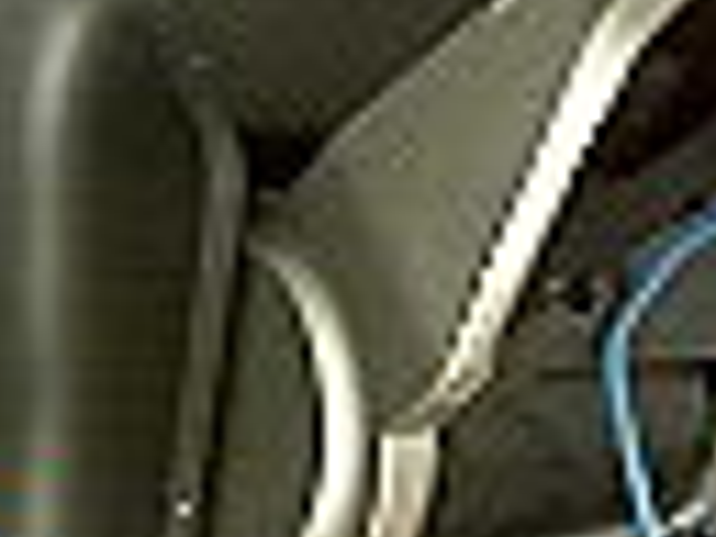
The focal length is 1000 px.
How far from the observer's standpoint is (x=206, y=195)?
0.856 feet

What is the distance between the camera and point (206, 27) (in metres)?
0.345

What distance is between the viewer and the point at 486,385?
0.256 meters

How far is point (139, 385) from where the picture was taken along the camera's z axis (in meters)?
0.273

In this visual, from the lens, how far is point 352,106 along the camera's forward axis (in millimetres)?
387

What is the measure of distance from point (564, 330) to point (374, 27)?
18.0 cm

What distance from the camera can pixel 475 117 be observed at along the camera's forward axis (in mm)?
236

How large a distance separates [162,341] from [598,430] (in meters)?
0.126

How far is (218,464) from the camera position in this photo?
280 mm

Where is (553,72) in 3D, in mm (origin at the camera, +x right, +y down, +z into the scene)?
(42, -42, 225)

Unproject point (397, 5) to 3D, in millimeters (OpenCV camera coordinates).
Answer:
(14, -99, 397)

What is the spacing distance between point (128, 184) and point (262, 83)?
4.07 inches

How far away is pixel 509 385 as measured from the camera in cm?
26.2

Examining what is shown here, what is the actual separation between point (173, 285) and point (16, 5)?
0.084 meters

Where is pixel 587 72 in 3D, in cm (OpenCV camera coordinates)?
(4.8, -4.1, 22.2)

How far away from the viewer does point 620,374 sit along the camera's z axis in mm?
274

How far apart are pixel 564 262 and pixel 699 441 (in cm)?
11.8

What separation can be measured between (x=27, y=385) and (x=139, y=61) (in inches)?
3.73
